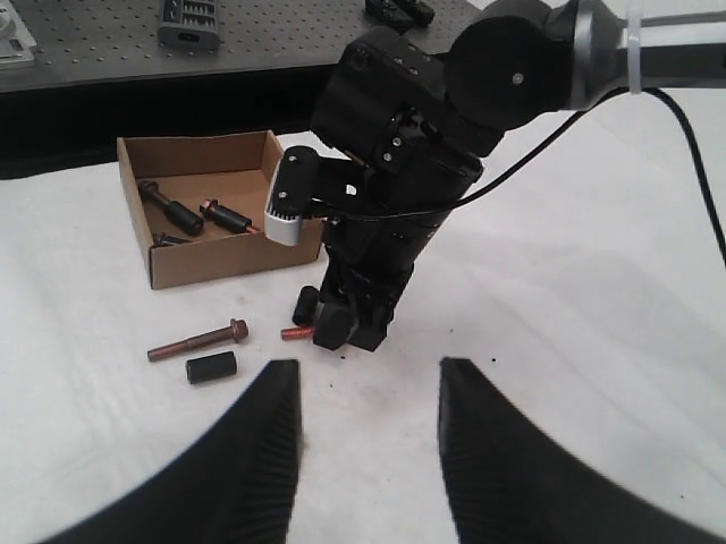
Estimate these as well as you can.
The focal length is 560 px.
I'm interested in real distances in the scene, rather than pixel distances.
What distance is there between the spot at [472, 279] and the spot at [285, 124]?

The Euclidean distance from the spot at [472, 279] to the spot at [285, 124] measures 0.325 m.

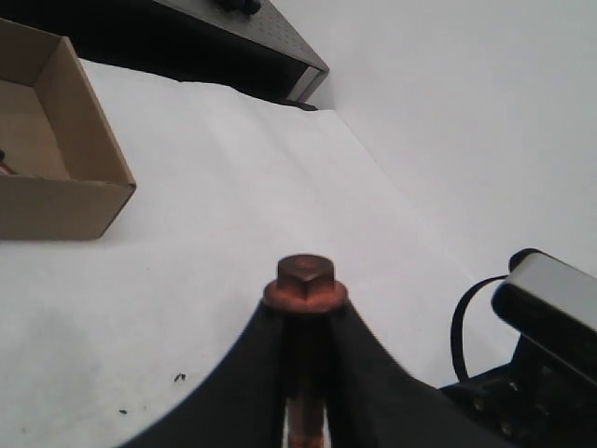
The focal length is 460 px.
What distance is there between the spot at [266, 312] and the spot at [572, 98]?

The Euclidean distance from the spot at [266, 312] to the spot at [572, 98] measures 0.663 m.

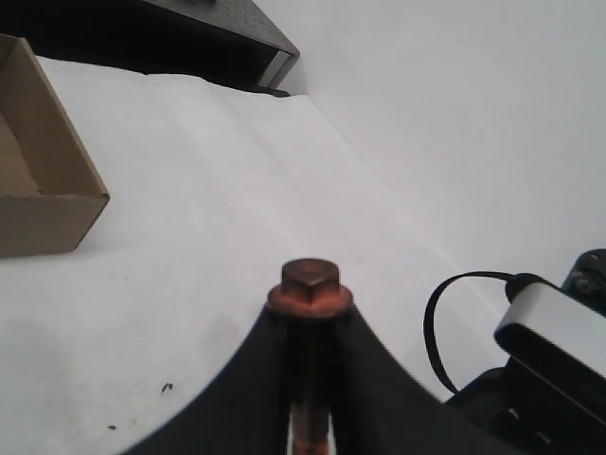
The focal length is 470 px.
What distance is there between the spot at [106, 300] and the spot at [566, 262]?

The Euclidean distance from the spot at [106, 300] to the spot at [566, 262] measures 0.614 m.

